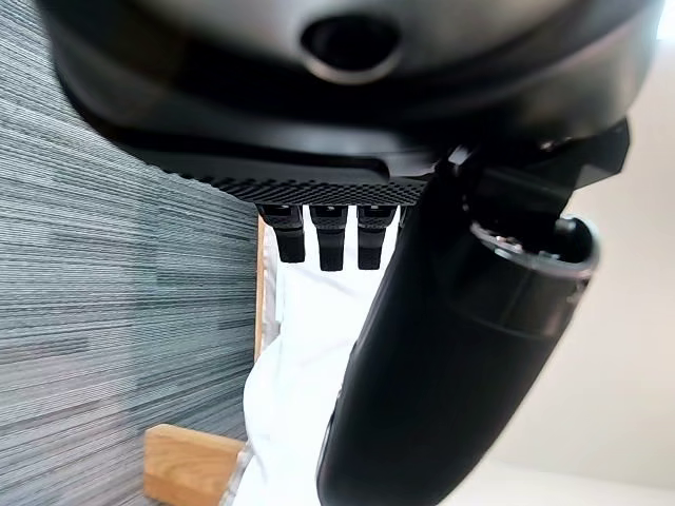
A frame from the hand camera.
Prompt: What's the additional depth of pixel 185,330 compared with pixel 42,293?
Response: 285 mm

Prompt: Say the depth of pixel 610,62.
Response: 46 mm

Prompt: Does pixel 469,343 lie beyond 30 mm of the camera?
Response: yes

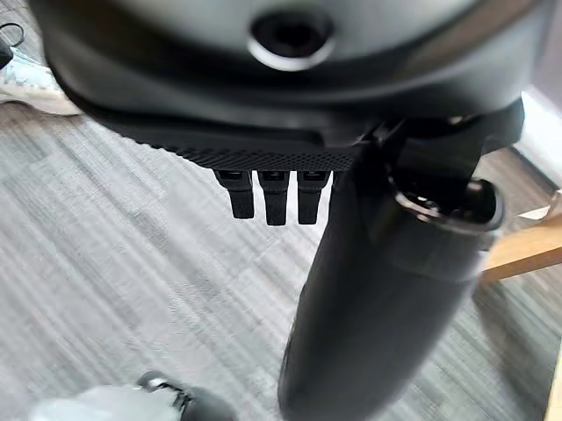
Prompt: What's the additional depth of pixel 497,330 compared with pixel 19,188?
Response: 151 mm

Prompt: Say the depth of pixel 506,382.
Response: 683 mm

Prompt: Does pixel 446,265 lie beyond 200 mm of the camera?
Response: no

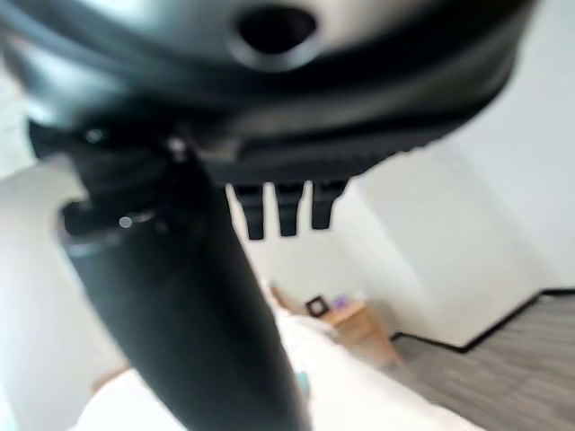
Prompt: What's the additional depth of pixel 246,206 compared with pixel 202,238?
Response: 71 mm

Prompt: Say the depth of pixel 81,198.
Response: 59 mm

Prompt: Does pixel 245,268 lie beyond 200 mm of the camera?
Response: no

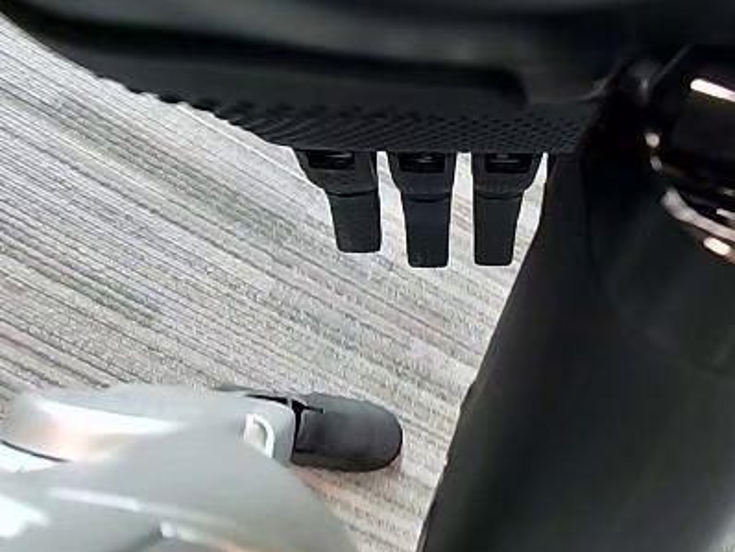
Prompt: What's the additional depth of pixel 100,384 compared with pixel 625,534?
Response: 535 mm

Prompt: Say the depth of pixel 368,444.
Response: 591 mm

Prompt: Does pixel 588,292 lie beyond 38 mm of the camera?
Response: yes

